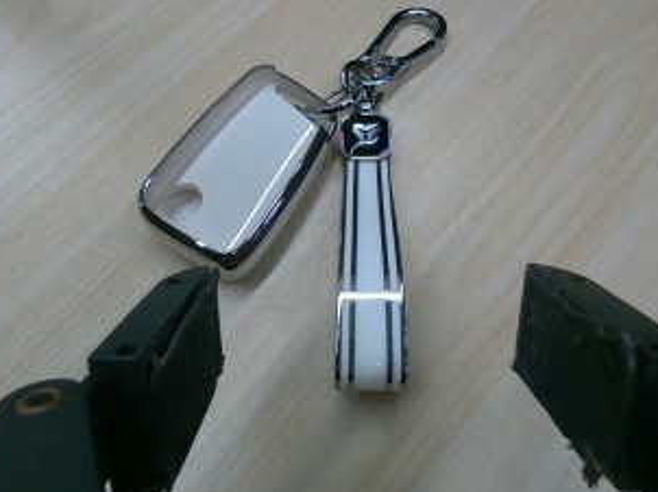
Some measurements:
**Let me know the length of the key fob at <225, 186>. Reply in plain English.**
The estimate for the length of the key fob at <225, 186> is 67 millimetres.

